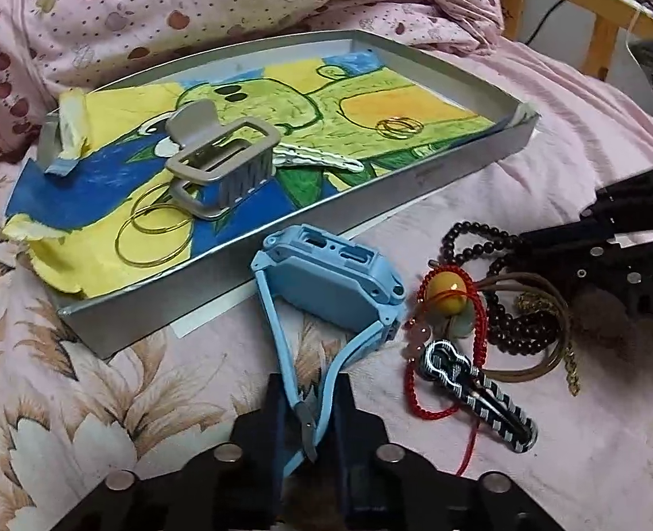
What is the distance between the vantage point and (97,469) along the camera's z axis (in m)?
0.090

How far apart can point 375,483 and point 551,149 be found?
0.318 meters

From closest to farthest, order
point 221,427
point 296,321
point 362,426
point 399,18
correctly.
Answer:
1. point 362,426
2. point 221,427
3. point 296,321
4. point 399,18

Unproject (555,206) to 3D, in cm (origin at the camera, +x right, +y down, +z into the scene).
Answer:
(15.9, -4.4, 20.6)

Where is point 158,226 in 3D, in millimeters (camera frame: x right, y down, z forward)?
(-88, -22, 171)

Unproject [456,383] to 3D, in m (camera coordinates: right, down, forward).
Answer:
(0.046, 0.040, 0.112)

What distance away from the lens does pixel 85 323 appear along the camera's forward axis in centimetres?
10.6

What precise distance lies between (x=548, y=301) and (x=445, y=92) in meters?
0.248

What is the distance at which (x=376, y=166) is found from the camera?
0.211m

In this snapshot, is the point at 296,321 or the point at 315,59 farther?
the point at 315,59

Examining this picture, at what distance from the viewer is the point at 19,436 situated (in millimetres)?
84

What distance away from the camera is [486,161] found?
222 mm

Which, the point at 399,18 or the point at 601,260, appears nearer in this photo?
the point at 601,260

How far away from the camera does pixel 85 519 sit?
0.147 ft

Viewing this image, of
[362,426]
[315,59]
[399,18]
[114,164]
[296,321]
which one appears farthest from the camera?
[399,18]

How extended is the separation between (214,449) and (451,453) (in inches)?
3.14

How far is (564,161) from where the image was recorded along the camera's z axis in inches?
9.93

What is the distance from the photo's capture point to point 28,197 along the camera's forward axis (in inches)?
4.87

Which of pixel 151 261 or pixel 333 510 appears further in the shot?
pixel 151 261

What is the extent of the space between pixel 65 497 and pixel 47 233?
0.103 meters

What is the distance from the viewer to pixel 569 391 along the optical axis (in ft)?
0.397

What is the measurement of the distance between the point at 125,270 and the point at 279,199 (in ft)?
0.291

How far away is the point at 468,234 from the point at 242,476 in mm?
159
